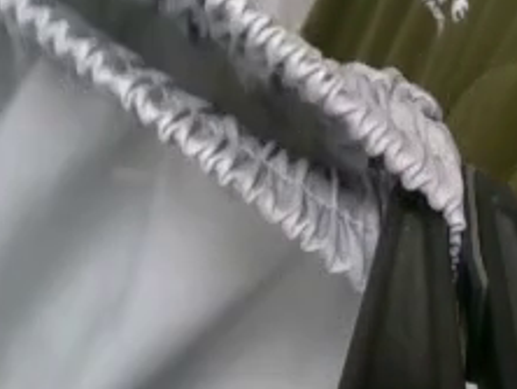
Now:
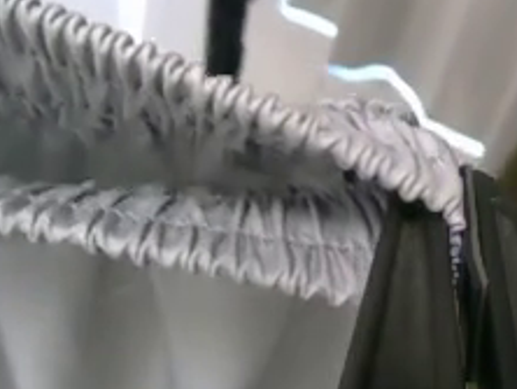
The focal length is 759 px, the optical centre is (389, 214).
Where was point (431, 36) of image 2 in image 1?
out of view
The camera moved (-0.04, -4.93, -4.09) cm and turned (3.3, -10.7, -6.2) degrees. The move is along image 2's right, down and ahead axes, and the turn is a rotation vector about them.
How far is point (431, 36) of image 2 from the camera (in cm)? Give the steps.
In image 1: out of view, so can't triangulate
Estimated depth ≈ 152.4 cm
